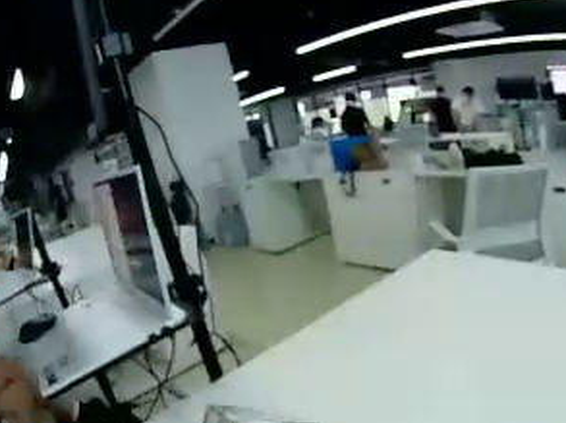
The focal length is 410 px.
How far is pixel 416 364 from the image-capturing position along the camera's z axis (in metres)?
0.580

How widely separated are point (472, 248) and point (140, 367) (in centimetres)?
179.2

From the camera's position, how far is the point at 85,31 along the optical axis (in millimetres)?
401

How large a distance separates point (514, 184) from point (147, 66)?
4041 mm

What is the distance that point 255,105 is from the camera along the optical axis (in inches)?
219.28

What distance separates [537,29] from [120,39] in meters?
5.076

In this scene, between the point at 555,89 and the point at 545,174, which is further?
the point at 555,89

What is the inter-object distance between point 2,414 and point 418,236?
2507mm

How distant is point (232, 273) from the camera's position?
3627 mm

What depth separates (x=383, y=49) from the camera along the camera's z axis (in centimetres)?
519.1

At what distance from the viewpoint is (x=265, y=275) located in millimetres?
3397

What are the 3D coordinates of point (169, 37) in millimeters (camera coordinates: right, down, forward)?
(-1278, -2165, 4496)

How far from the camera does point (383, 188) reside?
271.4cm

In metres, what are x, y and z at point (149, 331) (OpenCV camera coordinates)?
(-0.212, 0.185, 0.604)

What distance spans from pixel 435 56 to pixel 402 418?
549.6cm

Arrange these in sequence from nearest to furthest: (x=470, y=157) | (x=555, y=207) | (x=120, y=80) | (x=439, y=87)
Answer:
(x=120, y=80)
(x=555, y=207)
(x=470, y=157)
(x=439, y=87)

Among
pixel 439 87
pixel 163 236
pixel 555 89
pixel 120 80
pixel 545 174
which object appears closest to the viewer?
pixel 120 80

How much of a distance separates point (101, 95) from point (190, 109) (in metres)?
4.133

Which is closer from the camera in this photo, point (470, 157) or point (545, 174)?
point (545, 174)

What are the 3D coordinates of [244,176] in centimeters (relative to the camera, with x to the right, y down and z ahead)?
(-38.0, -35.6, 412.1)

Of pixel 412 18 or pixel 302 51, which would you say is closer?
pixel 412 18

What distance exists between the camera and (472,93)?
180.94 inches

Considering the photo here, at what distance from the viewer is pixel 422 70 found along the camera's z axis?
5.165m
